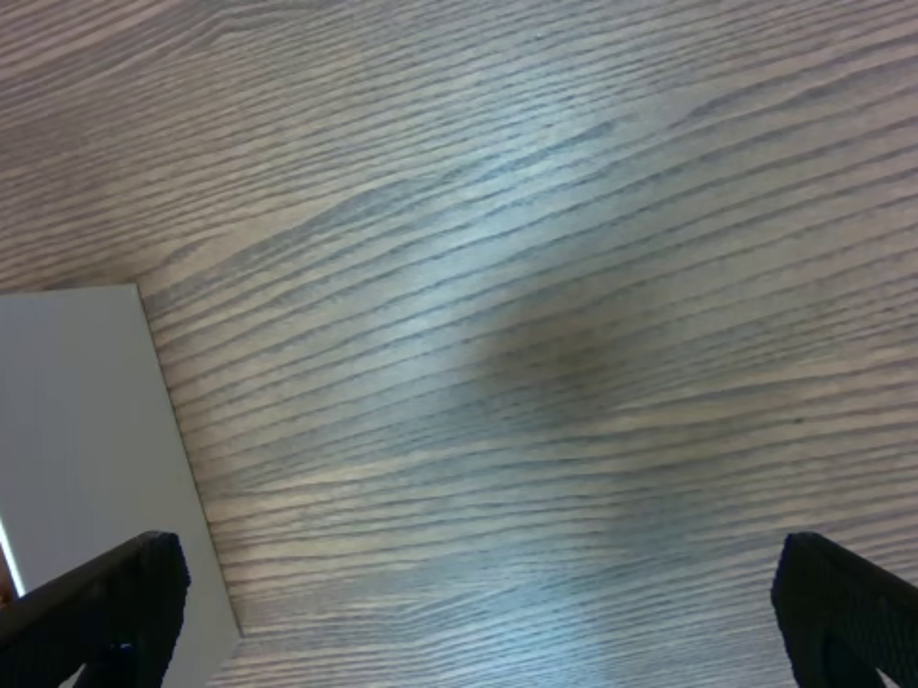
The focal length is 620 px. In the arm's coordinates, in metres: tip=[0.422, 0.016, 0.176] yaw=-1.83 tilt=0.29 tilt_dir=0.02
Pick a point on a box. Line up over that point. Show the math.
Box: pixel (41, 356)
Going straight down, the gripper lands at: (506, 360)
Gap right in the picture ~ -0.168 m
Gap up in the picture ~ 0.009 m
Picture right, in the arm's axes = (cos(yaw), sin(yaw)) = (cos(-1.83), sin(-1.83)) = (-0.256, -0.967)
Picture up, in the arm's axes = (-sin(yaw), cos(yaw)) = (0.967, -0.256)
Move = gap right * picture right + gap up * picture up = -0.168 * (-0.256, -0.967) + 0.009 * (0.967, -0.256) = (0.052, 0.160) m
New position = tip + move = (0.422, 0.016) + (0.052, 0.160) = (0.474, 0.176) m
Distance to move = sqrt(0.052**2 + 0.160**2) = 0.168 m
Lined up before moving (within 0.02 m)? 0.168 >= 0.02, so no
